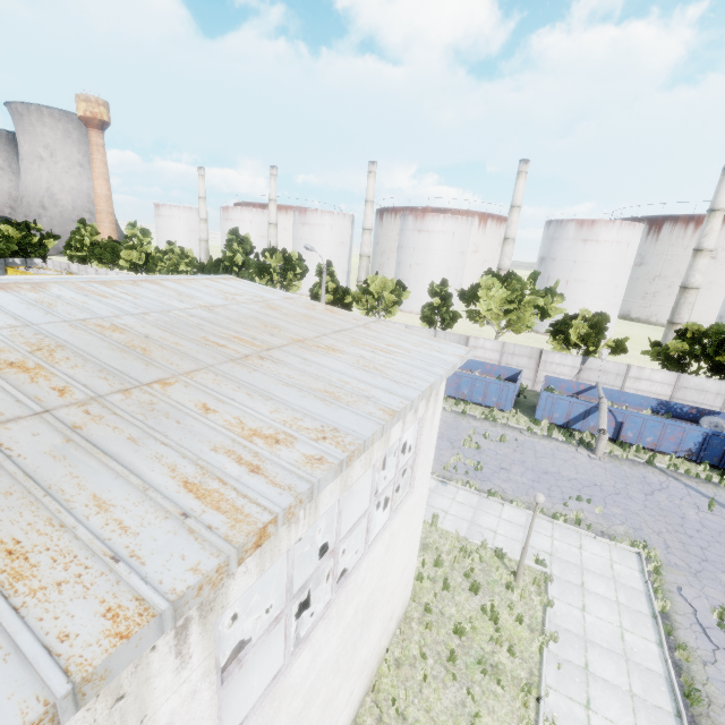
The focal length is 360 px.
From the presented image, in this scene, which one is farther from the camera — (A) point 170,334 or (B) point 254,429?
(A) point 170,334

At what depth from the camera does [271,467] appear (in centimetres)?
350

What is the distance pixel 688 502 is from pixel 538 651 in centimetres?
1323

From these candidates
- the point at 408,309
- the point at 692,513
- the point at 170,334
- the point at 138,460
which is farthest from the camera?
the point at 408,309

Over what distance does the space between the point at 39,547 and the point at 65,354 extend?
3.49 metres

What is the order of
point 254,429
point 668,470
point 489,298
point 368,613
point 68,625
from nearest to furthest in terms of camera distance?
point 68,625 → point 254,429 → point 368,613 → point 668,470 → point 489,298

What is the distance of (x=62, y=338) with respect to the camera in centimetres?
539

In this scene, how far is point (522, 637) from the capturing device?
10.5 m

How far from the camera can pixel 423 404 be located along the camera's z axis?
7648mm

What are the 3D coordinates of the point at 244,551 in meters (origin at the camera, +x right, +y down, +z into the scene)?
(-0.88, 1.40, 2.68)

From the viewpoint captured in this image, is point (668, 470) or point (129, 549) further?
point (668, 470)

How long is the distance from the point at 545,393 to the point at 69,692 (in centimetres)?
2638

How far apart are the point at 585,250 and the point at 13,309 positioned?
6121 centimetres

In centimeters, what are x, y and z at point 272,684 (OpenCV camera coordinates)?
(-113, 403, 454)

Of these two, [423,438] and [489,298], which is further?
[489,298]

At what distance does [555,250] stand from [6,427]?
207 ft

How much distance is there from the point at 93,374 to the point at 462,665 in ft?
36.6

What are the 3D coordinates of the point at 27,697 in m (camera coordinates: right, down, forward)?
(-1.55, 1.55, 1.68)

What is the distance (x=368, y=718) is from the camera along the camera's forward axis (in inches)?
328

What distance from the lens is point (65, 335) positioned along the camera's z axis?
18.0 ft

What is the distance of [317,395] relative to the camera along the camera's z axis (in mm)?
5109

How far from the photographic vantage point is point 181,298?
8.66m

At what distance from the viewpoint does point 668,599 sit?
12.1 metres
